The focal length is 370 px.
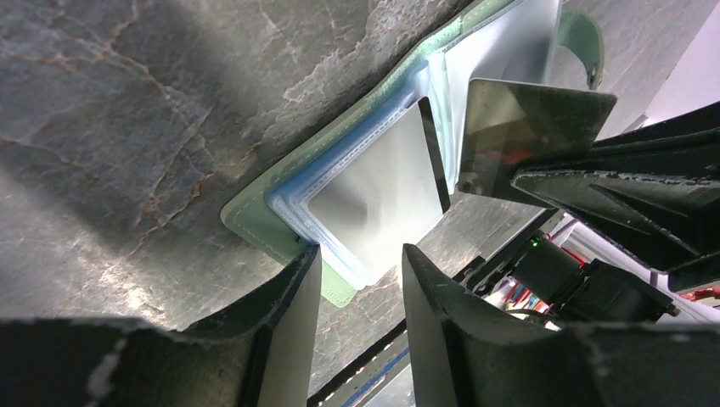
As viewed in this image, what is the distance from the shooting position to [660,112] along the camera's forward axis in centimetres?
52.2

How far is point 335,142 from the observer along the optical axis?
122 mm

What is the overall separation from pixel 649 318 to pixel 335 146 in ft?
1.25

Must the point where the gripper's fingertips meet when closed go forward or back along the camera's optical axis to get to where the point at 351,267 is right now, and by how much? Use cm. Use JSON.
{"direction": "forward", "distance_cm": 2.0}

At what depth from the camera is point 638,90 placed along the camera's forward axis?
39.1cm

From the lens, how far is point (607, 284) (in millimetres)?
372

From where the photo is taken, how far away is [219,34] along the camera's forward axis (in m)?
0.08

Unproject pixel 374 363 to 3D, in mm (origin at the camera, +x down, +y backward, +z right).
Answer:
(145, -336, 7)

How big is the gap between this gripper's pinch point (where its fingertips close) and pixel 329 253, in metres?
0.01

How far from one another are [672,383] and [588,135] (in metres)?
0.15

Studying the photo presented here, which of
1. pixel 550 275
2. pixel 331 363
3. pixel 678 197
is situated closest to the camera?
pixel 678 197

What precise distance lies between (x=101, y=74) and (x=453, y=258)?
0.906 ft

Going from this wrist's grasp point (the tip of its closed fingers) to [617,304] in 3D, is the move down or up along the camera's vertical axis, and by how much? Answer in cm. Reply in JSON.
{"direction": "down", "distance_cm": 7.9}

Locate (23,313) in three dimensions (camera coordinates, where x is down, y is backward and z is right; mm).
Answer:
(26, -88, -83)

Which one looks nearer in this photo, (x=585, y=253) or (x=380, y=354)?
(x=380, y=354)

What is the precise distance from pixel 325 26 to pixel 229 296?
100mm

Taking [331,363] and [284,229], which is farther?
[331,363]

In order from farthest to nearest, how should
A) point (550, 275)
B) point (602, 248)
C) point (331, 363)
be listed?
1. point (602, 248)
2. point (550, 275)
3. point (331, 363)

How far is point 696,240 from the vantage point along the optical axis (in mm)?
152

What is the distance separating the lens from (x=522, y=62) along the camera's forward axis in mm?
162

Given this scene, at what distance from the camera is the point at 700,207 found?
148 mm

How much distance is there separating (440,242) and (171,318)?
0.18m

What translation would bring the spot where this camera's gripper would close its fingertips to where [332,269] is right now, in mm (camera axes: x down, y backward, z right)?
(10, -12, -13)

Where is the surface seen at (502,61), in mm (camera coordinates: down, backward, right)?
(-60, -152, 57)

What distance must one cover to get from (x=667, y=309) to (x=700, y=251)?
0.851 ft

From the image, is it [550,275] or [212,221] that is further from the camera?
[550,275]

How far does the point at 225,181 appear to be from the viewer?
105 mm
